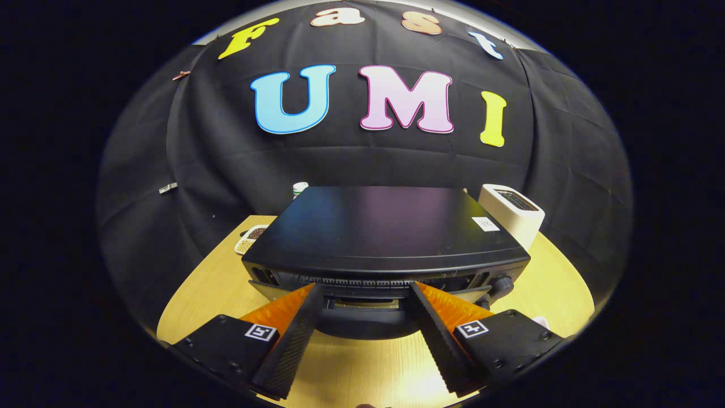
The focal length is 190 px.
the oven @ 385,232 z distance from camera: 8 in
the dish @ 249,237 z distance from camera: 19 in
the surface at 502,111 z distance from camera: 22 in
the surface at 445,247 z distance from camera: 7 in
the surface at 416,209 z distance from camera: 10 in
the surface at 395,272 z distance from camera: 6 in
